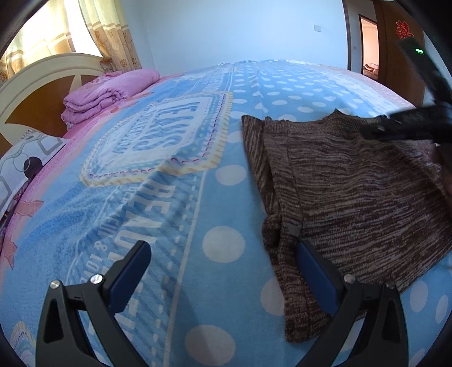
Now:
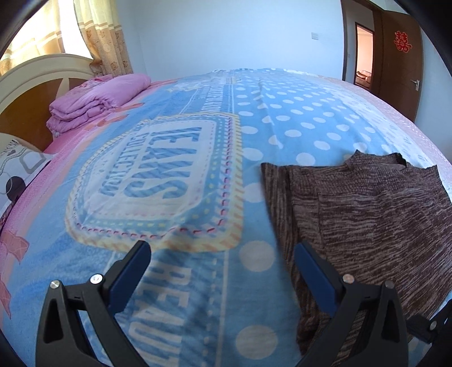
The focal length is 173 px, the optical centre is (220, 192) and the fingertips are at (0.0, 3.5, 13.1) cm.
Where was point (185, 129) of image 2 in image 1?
[186, 104]
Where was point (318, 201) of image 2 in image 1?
[287, 137]
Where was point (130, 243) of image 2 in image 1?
[132, 177]
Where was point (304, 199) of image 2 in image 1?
[275, 136]
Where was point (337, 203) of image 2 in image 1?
[306, 138]
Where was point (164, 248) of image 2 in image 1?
[157, 170]
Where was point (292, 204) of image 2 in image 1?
[263, 138]
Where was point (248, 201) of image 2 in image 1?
[229, 142]
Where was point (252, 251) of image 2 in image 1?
[227, 172]
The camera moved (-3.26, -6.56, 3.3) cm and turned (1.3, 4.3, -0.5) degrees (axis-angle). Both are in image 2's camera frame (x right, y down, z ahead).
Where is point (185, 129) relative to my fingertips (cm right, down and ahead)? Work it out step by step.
Same point in image 1: (186, 104)
Lens distortion: too large to triangulate
Depth ≈ 29.9 cm
Right of the camera ≈ -6.6 cm
Down from the camera ≈ -11.6 cm
Offset = (right, down, depth) - fingertips = (-6.6, -11.6, 29.9) - (0.0, 3.5, 13.1) = (-6.6, -15.1, 16.8) cm
Between the fingers? no
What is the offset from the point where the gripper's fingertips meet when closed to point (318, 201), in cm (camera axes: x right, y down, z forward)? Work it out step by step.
Same point in image 1: (287, 137)
Lens distortion: too large to triangulate
Depth ≈ 15.4 cm
Right of the camera ≈ 9.8 cm
Down from the camera ≈ 0.9 cm
Offset = (right, down, depth) - fingertips = (9.8, 0.9, 15.4) - (0.0, 3.5, 13.1) = (9.8, -2.6, 2.3) cm
Between the fingers? no
